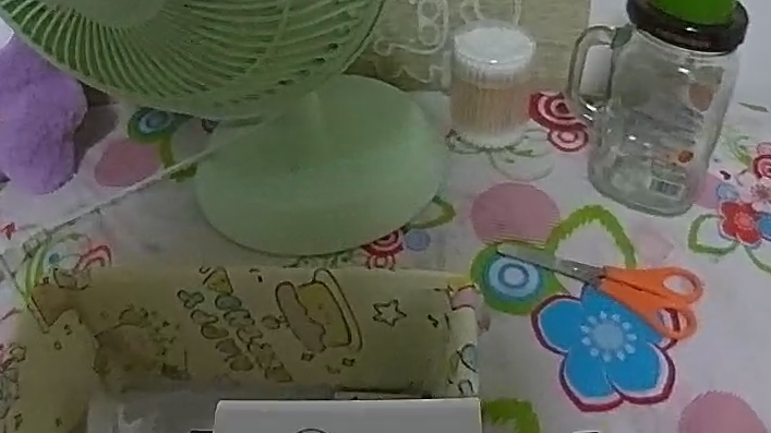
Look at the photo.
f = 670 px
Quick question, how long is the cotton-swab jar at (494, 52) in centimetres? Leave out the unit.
8
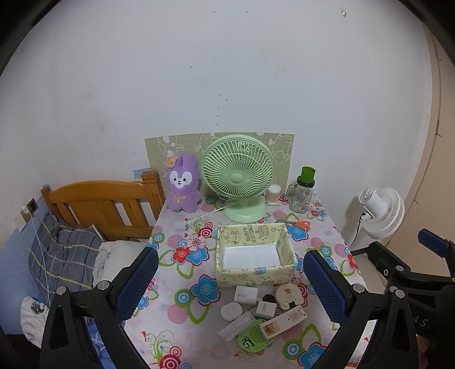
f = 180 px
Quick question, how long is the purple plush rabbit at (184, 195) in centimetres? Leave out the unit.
22
